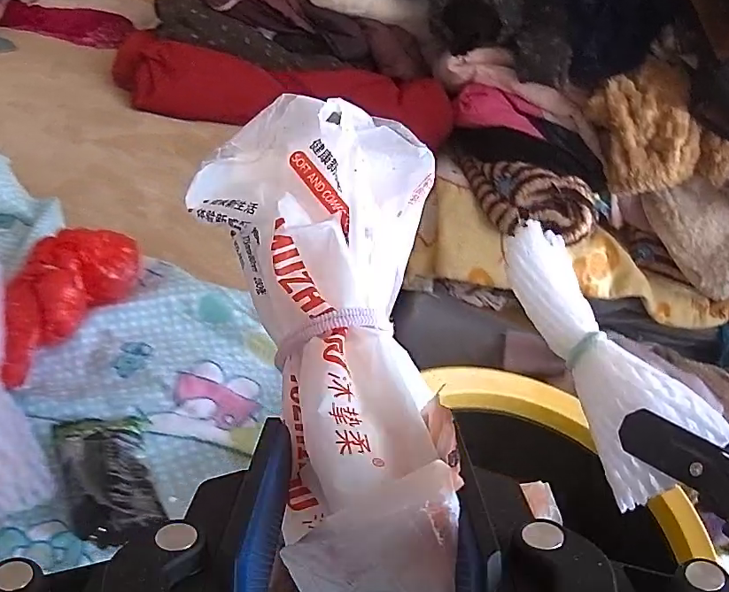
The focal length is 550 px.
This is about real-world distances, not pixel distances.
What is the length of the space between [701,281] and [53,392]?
879 millimetres

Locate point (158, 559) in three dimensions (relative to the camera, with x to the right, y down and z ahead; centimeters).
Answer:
(-3.0, 3.8, 6.9)

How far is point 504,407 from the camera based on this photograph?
371 mm

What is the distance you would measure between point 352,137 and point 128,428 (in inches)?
7.52

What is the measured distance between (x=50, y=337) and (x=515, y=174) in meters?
0.711

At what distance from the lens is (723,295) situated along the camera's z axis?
73.4cm

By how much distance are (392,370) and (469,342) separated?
30.24 inches

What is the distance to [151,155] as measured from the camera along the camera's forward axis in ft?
1.946

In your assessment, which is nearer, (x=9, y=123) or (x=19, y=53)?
(x=9, y=123)

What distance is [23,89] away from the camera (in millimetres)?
677

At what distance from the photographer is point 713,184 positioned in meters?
0.731

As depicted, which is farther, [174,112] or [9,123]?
[174,112]

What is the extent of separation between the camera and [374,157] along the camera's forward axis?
0.155 meters

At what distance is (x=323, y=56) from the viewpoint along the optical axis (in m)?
0.850

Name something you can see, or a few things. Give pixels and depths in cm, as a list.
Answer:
- red bag (70,292): 29.1 cm
- white printed plastic bag (345,310): 13.4 cm
- blue cartoon blanket (194,345): 33.2 cm

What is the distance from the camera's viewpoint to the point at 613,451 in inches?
8.12

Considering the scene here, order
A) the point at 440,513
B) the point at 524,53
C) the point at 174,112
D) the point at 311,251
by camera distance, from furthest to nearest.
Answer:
the point at 524,53
the point at 174,112
the point at 311,251
the point at 440,513

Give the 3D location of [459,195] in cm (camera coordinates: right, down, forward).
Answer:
(15.4, -16.4, 86.6)
